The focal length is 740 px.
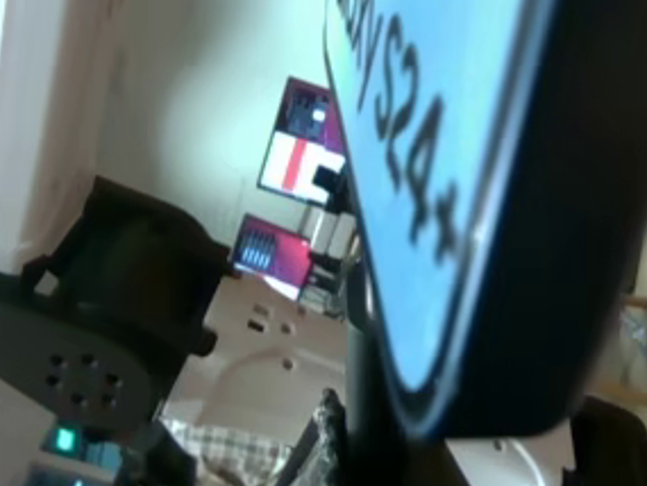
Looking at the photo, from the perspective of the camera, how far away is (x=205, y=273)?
369mm

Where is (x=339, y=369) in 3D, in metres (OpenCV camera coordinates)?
(0.009, 0.060, 0.362)

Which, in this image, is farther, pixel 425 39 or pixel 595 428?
pixel 595 428

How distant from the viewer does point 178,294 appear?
0.354 m

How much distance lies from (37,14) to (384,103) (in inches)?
8.89

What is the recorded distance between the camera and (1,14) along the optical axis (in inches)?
9.78

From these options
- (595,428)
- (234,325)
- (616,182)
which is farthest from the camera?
(595,428)

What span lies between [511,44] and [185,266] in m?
0.340

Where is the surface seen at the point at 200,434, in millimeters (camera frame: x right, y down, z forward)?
(-55, 88, 358)

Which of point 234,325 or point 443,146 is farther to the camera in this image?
point 234,325

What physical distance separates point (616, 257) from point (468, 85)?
1.1 cm

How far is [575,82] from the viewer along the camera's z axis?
0.030 m

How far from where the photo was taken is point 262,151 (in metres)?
5.062

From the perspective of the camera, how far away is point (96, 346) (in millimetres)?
317

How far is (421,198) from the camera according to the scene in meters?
0.043

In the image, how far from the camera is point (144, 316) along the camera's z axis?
1.100ft

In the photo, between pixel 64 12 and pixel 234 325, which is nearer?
pixel 64 12

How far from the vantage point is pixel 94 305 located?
328 millimetres

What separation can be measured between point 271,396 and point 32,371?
0.335 feet

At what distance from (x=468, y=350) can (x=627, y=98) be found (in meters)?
0.014

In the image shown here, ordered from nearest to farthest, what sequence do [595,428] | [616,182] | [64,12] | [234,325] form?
[616,182] → [64,12] → [234,325] → [595,428]

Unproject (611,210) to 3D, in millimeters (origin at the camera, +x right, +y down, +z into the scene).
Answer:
(13, -1, 31)
